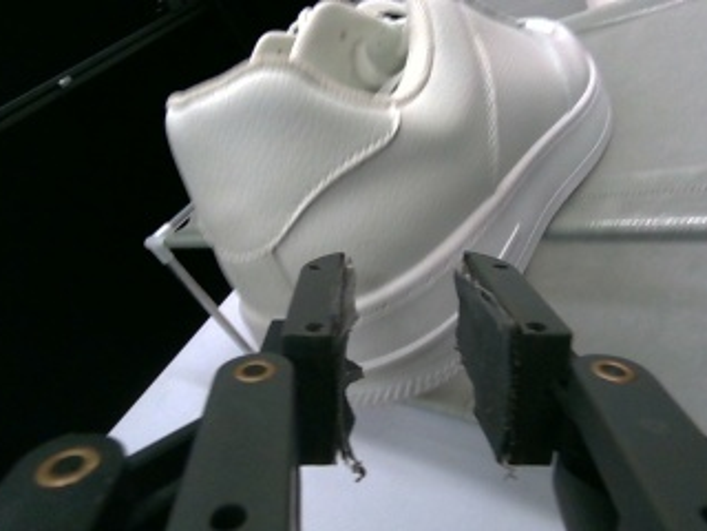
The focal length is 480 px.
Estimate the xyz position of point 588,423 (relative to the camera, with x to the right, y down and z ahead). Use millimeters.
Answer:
(31, 21, 63)

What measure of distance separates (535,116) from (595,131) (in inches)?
2.25

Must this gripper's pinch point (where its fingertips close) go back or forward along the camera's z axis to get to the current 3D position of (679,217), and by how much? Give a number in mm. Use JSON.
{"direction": "forward", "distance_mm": 57}

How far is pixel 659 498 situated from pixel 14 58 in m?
1.345

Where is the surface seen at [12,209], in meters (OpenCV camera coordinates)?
(-0.736, -0.122, 1.045)

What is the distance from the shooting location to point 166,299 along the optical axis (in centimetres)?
128.8

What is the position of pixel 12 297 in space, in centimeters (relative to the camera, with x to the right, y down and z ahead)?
(-74.4, 7.0, 105.6)

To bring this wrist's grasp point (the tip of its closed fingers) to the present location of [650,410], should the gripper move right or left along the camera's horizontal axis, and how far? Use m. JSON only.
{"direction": "right", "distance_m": 0.026}

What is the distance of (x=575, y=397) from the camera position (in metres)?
0.068

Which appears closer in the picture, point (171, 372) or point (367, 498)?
point (367, 498)

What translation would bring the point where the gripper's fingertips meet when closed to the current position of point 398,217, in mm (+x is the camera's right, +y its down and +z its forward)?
(2, -21, 31)

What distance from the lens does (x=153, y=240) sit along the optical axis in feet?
1.493

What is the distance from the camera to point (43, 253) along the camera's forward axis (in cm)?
109.1

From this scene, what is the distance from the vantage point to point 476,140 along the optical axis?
15.1cm

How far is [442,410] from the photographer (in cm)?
37.9

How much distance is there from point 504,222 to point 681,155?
0.095 meters

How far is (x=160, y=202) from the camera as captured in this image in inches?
49.70

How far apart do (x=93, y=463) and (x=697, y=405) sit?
34.6cm

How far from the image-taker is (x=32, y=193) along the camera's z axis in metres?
1.068

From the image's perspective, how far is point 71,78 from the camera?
1109 millimetres

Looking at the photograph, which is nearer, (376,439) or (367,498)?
(367,498)

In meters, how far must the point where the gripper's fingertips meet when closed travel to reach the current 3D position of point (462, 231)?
0.052

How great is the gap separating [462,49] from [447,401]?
11.57 inches

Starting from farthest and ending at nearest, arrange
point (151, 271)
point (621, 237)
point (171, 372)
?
1. point (151, 271)
2. point (171, 372)
3. point (621, 237)

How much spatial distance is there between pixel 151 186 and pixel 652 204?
125.2 centimetres

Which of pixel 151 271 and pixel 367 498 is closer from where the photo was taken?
pixel 367 498

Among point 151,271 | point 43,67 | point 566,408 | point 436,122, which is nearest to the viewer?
point 566,408
